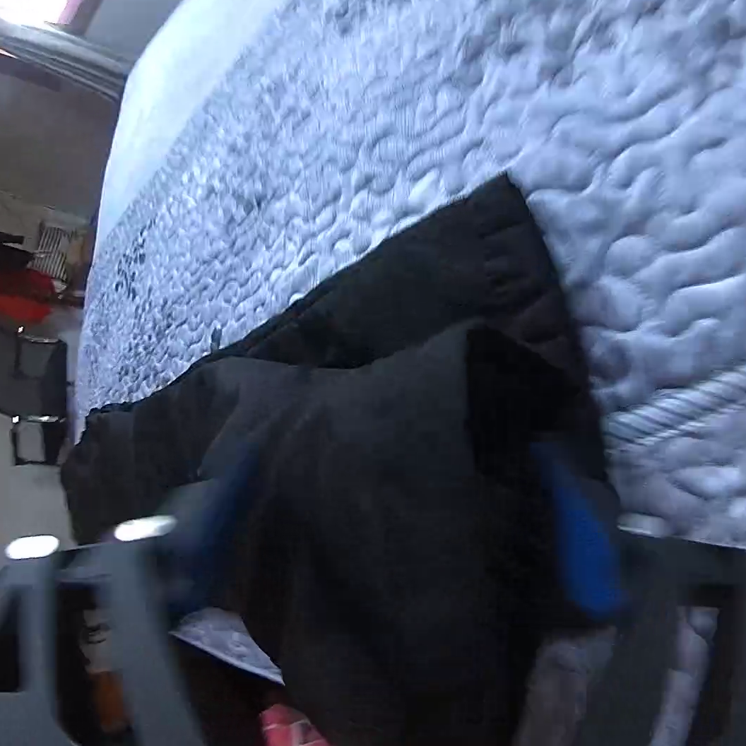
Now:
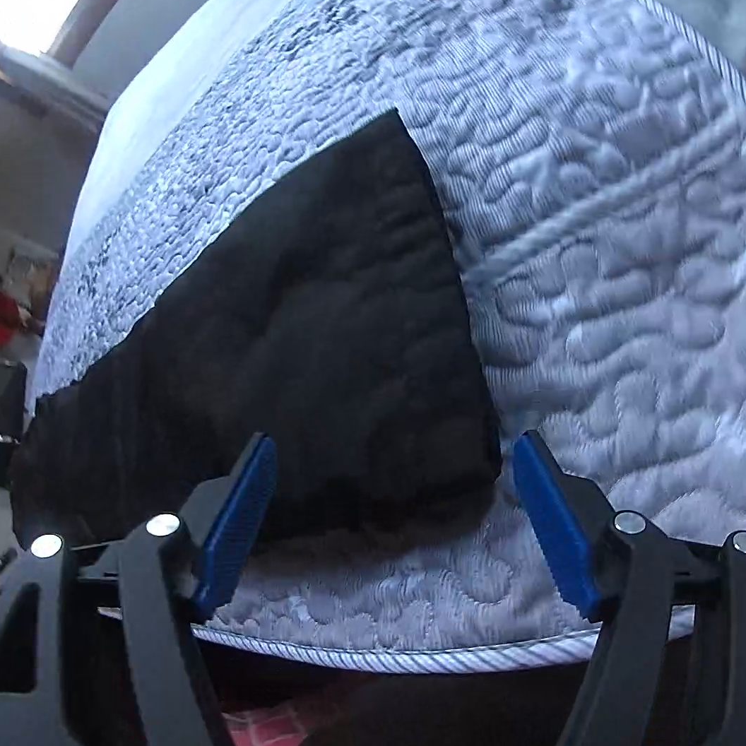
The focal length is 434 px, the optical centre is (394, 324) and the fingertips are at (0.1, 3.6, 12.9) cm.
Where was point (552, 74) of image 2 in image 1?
out of view
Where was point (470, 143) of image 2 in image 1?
[640, 238]
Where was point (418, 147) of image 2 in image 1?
[566, 227]
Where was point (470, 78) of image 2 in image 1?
[634, 128]
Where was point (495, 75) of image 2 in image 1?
[671, 136]
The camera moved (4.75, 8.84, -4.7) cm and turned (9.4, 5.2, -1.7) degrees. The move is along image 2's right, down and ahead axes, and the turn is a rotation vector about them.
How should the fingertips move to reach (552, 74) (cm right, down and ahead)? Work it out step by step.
In image 1: out of view, so can't triangulate
Estimated depth: about 19.1 cm
Right of the camera: about 8.4 cm
Down from the camera: about -13.3 cm
Offset = (right, down, depth) - fingertips = (8.4, -13.3, 19.1) - (0.1, 3.6, 12.9) = (8.3, -16.9, 6.2) cm
Between the fingers? no
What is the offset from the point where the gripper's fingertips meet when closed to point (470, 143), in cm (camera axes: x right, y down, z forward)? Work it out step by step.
In image 1: (640, 238)
Lens distortion: significant, but it mostly cancels in the depth
Corrected for the turn = (640, 238) rotated by (-9.4, -5.2, 1.7) degrees = (588, 319)
Parallax in y = 319 - 143 = 176 px
Pixels from centre = 319 - 324 = -5 px
Depth = (focal length * move down - pixels from centre * move ahead) / parallax = (434 * 8.84 - (-5) * (-4.7)) / 176 = (3836.56 - 23.5) / 176 = 3813.06 / 176 = 21.7 cm
Right of the camera: about 4.1 cm
Down from the camera: about -9.8 cm
Offset = (right, down, depth) - fingertips = (4.1, -9.8, 21.7) - (0.1, 3.6, 12.9) = (4.0, -13.4, 8.8) cm
Between the fingers? no
